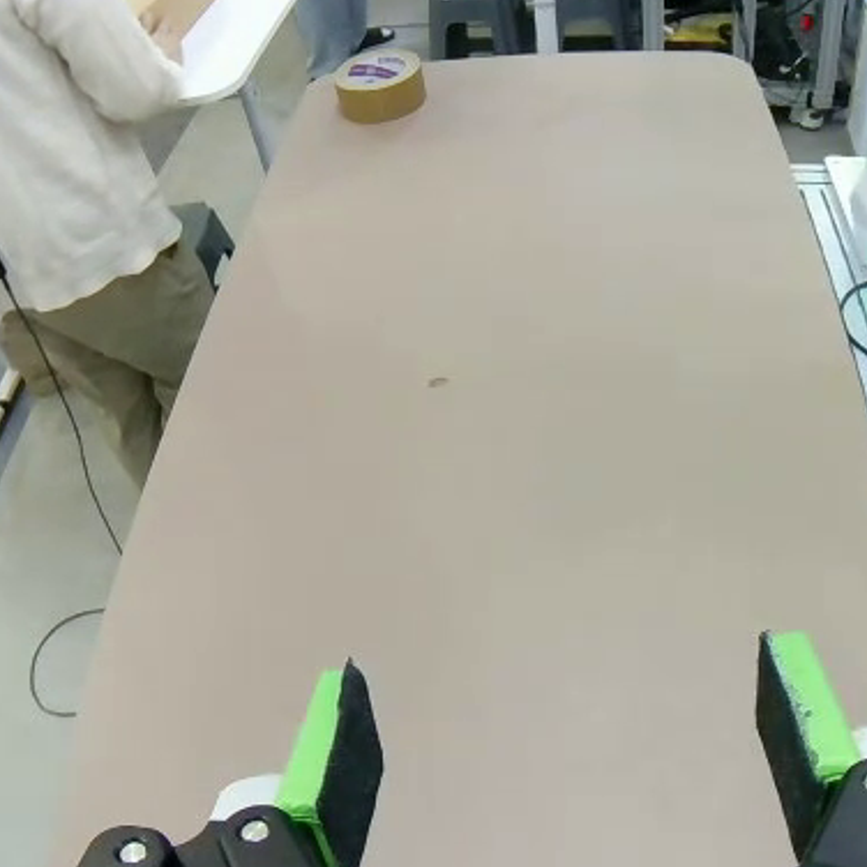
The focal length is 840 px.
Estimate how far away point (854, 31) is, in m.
2.104
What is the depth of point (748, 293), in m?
0.728
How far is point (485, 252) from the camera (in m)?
0.798
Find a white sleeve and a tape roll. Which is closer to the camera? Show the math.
White sleeve: at (72, 5), depth ≈ 75.8 cm
Tape roll: at (381, 81), depth ≈ 95.1 cm
Compare the depths: 75.8 < 95.1
Answer: white sleeve
